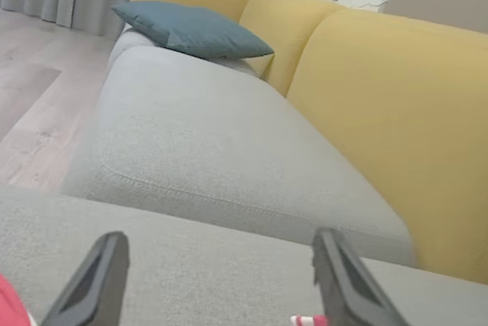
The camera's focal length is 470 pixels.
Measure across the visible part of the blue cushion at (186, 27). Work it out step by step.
Physical span ≈ 64.7 cm
Edges: (114, 7), (270, 52)
Span in the image = √((270 − 114)² + (52 − 7)²) = 162 px
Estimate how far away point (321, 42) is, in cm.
151.1
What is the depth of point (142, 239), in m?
0.426
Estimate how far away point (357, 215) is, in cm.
74.5
